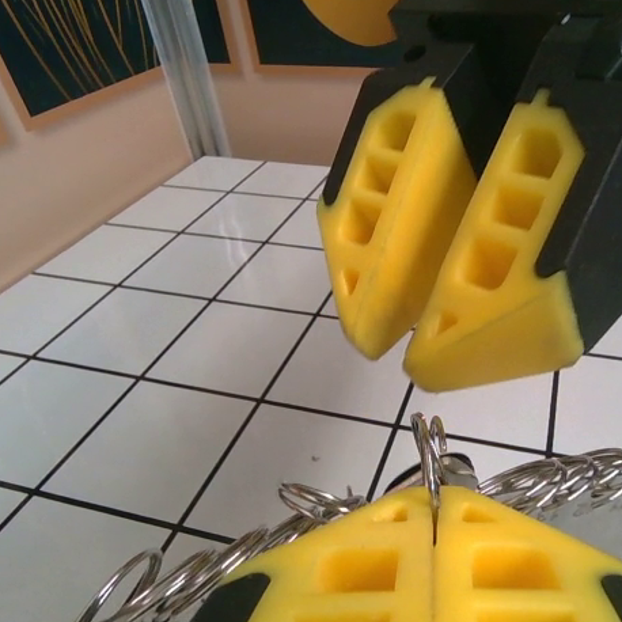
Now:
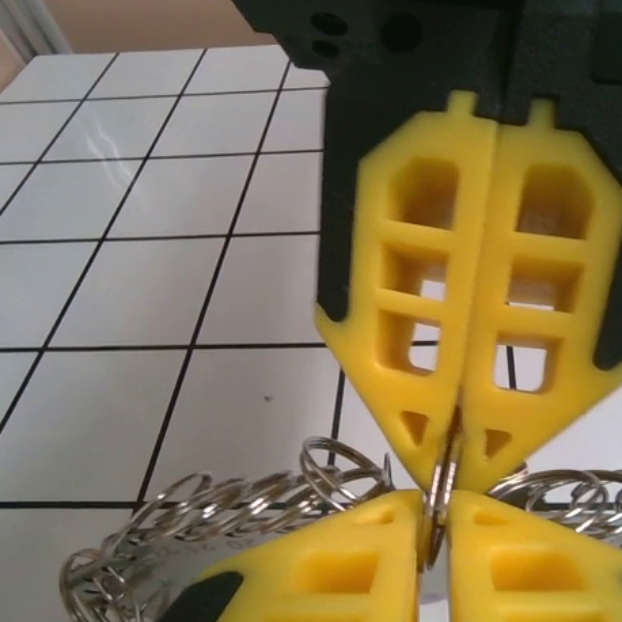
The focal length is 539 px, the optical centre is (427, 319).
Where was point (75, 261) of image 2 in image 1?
[185, 313]
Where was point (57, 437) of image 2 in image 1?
[128, 453]
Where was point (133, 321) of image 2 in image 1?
[217, 370]
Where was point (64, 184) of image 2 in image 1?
[195, 252]
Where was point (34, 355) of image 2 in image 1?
[131, 381]
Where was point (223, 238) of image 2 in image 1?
[310, 316]
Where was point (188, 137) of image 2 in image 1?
[302, 232]
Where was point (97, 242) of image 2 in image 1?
[207, 301]
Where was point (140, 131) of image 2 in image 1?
[265, 221]
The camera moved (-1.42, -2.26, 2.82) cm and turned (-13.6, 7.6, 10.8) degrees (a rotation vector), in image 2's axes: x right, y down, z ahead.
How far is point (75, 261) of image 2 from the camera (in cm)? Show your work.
In image 1: (185, 313)
Lens distortion: small
Corrected for the turn = (185, 313) rotated by (13.6, -7.6, -10.8) degrees = (77, 236)
Shift in y = 236 − 261 = -25 px
Pixels from centre = 236 − 319 = -83 px
Depth = (focal length × move down − pixels from centre × move ahead) / shift = (539 × (-2.26) − (-83) × 2.82) / (-25) = (-1218.14 − (-234.06)) / (-25) = -984.08 / (-25) = 39.4 cm
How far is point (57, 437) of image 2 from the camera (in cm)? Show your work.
In image 1: (128, 453)
Lens distortion: small
Corrected for the turn = (128, 453) rotated by (13.6, -7.6, -10.8) degrees = (64, 391)
Shift in y = 391 − 437 = -46 px
Pixels from centre = 391 − 319 = 72 px
Depth = (focal length × move down − pixels from centre × move ahead) / shift = (539 × (-2.26) − 72 × 2.82) / (-46) = (-1218.14 − 203.04) / (-46) = -1421.18 / (-46) = 30.9 cm
